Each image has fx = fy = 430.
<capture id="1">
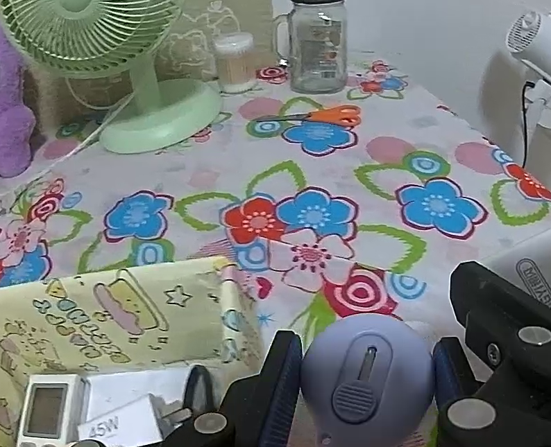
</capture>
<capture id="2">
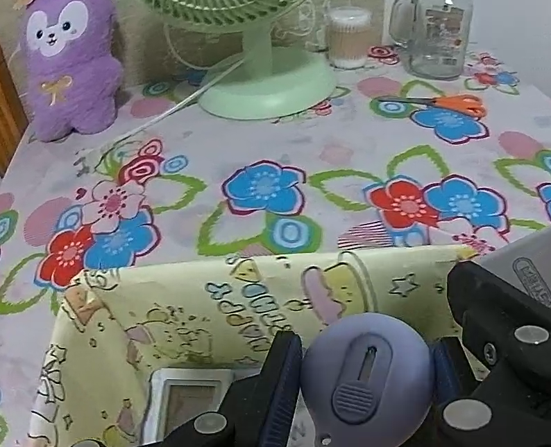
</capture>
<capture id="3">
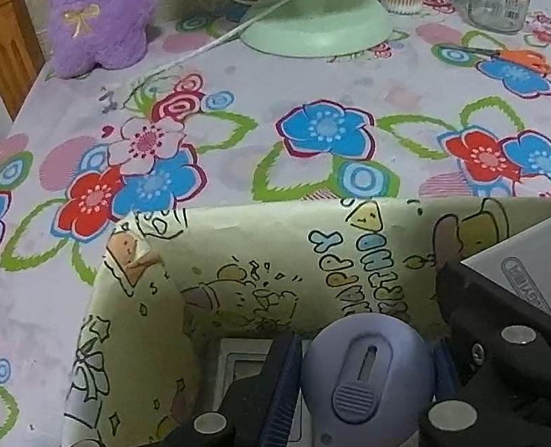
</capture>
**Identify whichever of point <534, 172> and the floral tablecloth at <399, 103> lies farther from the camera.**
floral tablecloth at <399, 103>

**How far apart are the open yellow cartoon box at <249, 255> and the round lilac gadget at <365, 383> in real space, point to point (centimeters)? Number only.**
6.5

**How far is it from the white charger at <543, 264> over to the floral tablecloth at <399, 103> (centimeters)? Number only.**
26.1

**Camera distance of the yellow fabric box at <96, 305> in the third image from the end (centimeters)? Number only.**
22.4

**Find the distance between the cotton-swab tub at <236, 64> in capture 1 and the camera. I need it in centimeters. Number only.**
56.4

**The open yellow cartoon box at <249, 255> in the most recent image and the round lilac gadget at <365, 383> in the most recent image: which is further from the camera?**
open yellow cartoon box

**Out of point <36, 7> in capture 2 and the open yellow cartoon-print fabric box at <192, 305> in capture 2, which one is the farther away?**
point <36, 7> in capture 2

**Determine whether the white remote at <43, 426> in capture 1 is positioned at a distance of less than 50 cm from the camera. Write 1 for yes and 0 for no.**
1

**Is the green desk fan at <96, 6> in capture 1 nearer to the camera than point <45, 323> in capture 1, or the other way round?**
point <45, 323> in capture 1

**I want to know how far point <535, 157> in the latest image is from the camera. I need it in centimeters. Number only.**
28.6

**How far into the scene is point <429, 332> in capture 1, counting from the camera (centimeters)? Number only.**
26.9

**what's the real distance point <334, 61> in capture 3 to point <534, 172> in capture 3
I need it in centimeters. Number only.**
21.7

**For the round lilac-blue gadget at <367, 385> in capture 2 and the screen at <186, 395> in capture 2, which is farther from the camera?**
screen

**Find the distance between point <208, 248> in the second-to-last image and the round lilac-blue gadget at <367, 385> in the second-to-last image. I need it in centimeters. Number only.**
24.0

